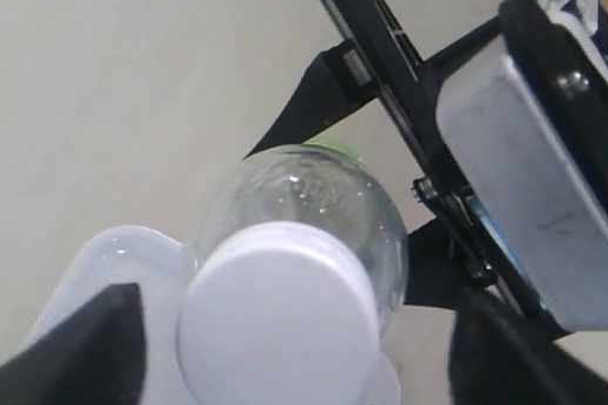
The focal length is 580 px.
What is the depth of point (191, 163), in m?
0.335
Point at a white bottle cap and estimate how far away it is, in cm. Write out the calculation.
Pixel: (279, 347)
Edges: (177, 330), (378, 330)
Size in pixels = 378 − 177 = 201 px
True size ≈ 3.7 cm
Distance from the camera = focal length × true size / size in pixels = 580 × 3.7 / 201 = 10.7 cm
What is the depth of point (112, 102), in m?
0.336
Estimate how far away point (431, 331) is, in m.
0.334
